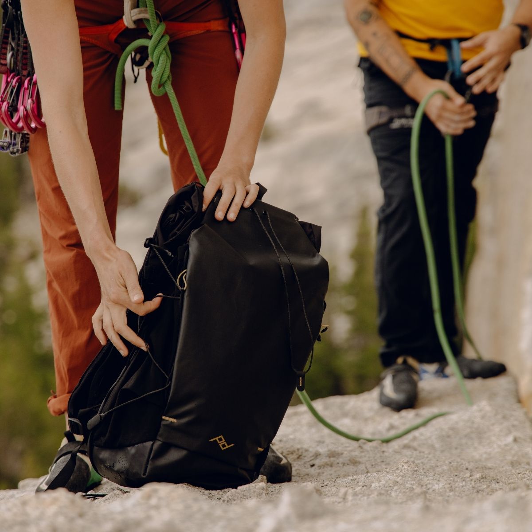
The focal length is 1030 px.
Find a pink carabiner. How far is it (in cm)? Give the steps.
Pixel: (35, 105)
Opposite edges: (33, 74), (37, 127)
Size in the image = sqrt((37 - 33)^2 + (127 - 74)^2) = 53 px
True size: about 9.9 cm
Depth = focal length * true size / size in the image = 1030 * 9.9 / 53 = 192.4 cm
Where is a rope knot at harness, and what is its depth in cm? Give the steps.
Pixel: (159, 58)
Opposite edges: (156, 18), (161, 95)
Size in the image = sqrt((161 - 156)^2 + (95 - 18)^2) = 77 px
True size: about 14.3 cm
Depth = focal length * true size / size in the image = 1030 * 14.3 / 77 = 191.3 cm
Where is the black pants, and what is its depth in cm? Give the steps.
Pixel: (404, 221)
Opposite edges: (412, 354), (425, 61)
Size in the image = sqrt((425 - 412)^2 + (354 - 61)^2) = 293 px
True size: about 76.2 cm
Depth = focal length * true size / size in the image = 1030 * 76.2 / 293 = 267.9 cm
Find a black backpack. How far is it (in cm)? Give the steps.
Pixel: (207, 349)
Opposite edges: (135, 485), (279, 210)
Size in the image = sqrt((279 - 135)^2 + (485 - 210)^2) = 310 px
True size: about 52.3 cm
Depth = focal length * true size / size in the image = 1030 * 52.3 / 310 = 173.8 cm
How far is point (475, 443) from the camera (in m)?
2.294
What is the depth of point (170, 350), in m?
1.728
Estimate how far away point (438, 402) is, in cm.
265.9
